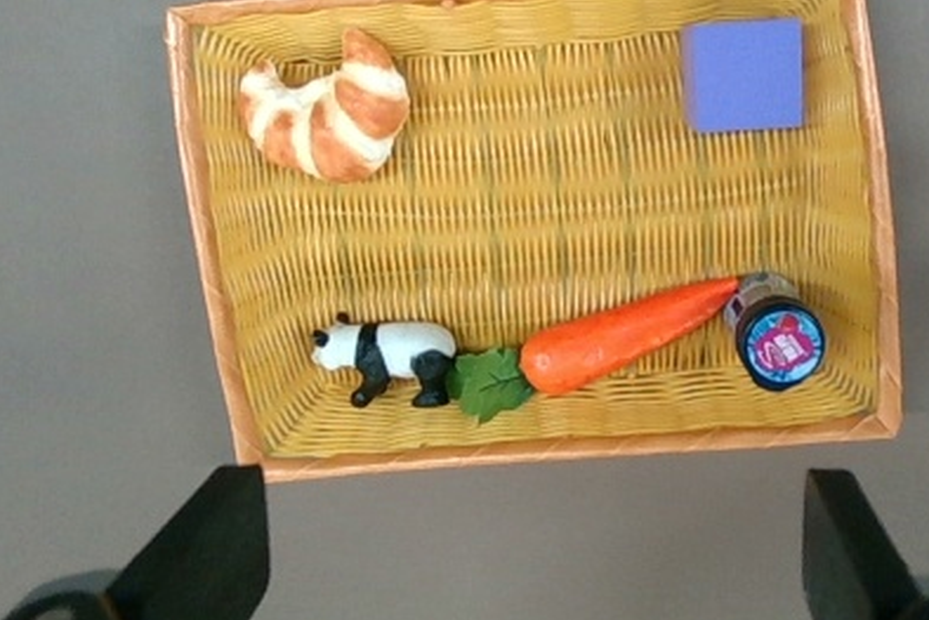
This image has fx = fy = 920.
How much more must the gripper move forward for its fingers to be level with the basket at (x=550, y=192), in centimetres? 41.8 centimetres
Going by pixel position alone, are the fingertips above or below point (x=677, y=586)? above
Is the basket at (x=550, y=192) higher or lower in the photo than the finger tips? higher
